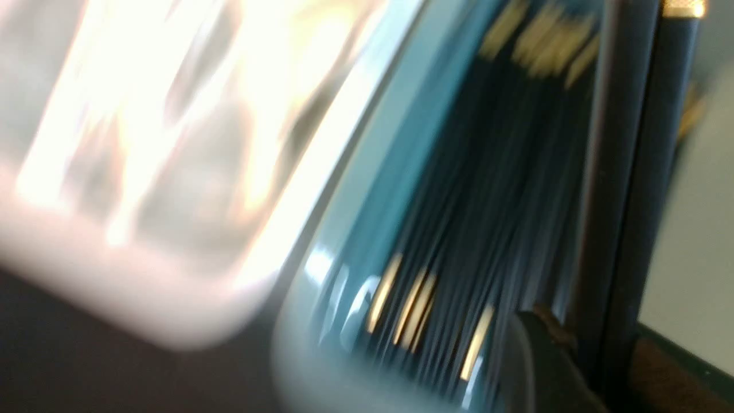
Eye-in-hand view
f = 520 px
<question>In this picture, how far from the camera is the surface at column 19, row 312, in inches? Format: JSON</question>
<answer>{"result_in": 11.0}</answer>
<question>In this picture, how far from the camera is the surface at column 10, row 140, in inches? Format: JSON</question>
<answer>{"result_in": 10.0}</answer>
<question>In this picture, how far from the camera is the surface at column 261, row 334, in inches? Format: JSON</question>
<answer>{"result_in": 11.5}</answer>
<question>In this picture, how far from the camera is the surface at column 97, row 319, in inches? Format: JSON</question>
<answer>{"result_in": 11.3}</answer>
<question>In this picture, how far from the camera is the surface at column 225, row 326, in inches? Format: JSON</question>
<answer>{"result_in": 11.5}</answer>
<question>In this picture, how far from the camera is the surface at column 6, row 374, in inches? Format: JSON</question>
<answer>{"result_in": 10.7}</answer>
